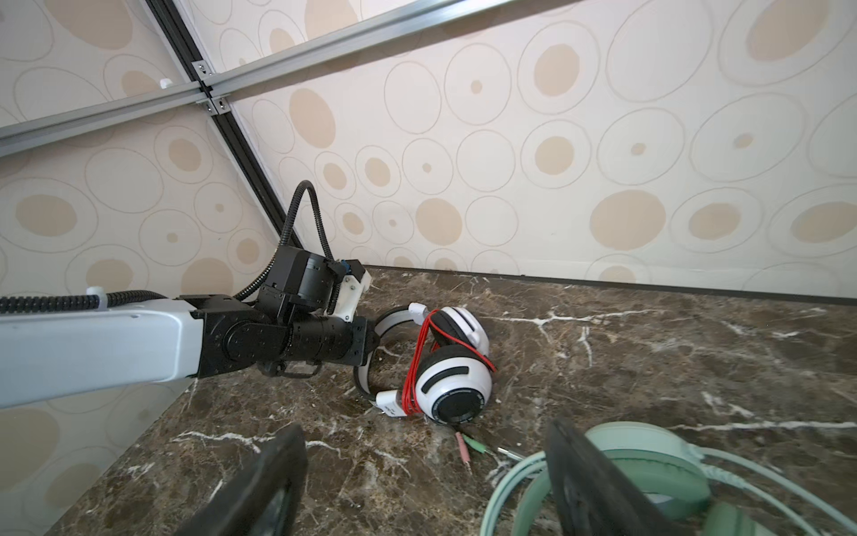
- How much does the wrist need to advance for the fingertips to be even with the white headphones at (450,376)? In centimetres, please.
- 18.9 cm
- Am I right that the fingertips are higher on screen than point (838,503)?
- Yes
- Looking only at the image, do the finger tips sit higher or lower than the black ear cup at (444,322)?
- Lower
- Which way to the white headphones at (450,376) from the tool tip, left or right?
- Right
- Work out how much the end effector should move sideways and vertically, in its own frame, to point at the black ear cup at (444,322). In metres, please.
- 0.027 m to the right; 0.167 m down
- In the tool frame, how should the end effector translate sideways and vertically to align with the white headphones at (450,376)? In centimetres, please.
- 2.9 cm to the right; 17.3 cm down
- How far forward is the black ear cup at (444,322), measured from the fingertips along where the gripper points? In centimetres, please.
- 27.5 cm
